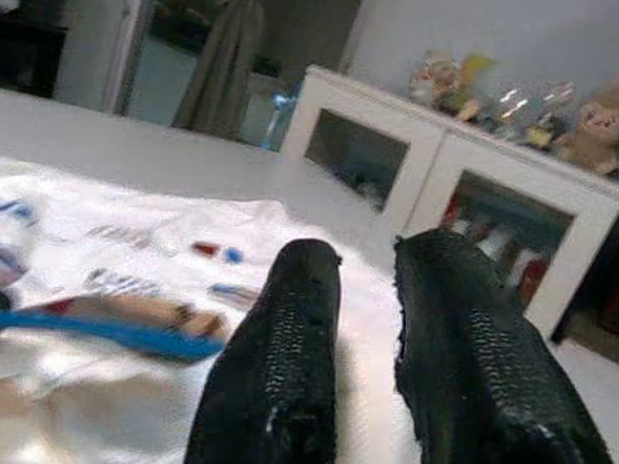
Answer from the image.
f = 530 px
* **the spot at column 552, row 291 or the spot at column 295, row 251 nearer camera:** spot at column 295, row 251
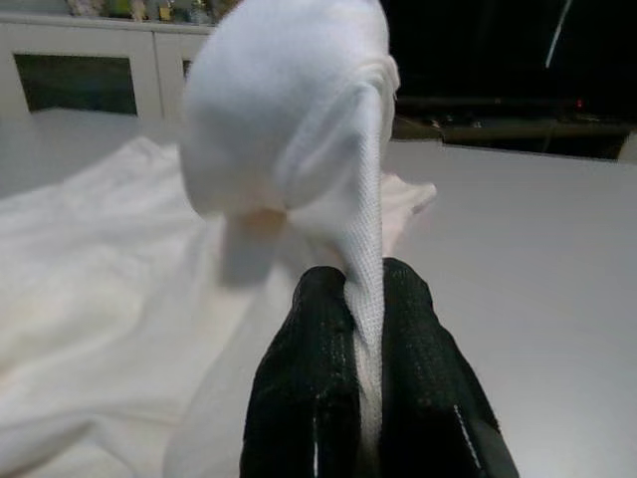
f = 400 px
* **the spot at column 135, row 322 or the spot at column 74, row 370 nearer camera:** spot at column 74, row 370
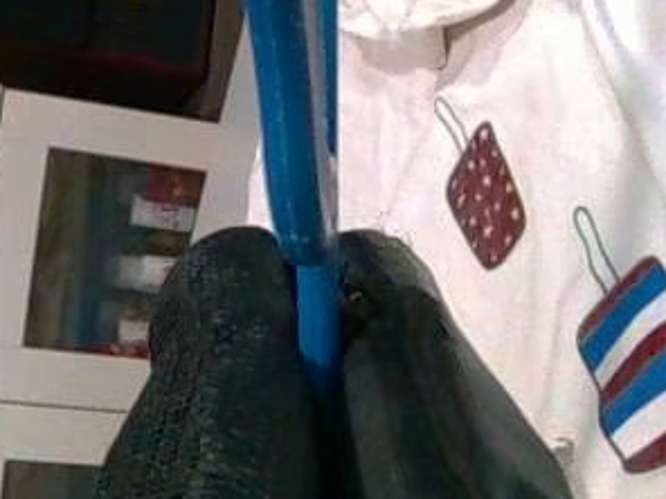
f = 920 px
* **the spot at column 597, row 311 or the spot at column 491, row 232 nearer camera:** spot at column 597, row 311
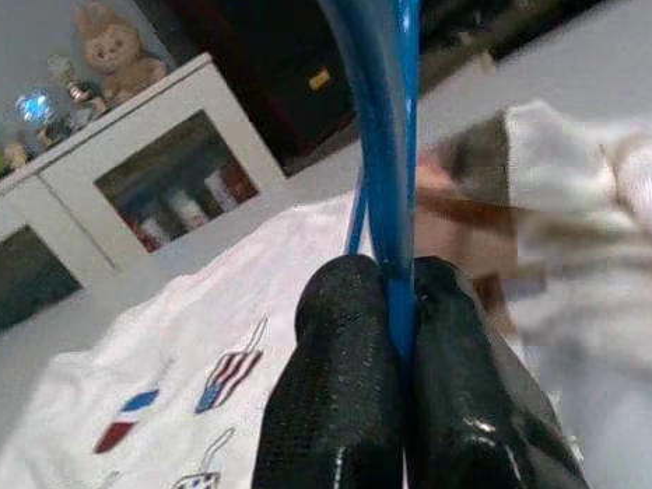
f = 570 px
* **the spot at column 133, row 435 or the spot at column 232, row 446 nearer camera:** spot at column 232, row 446
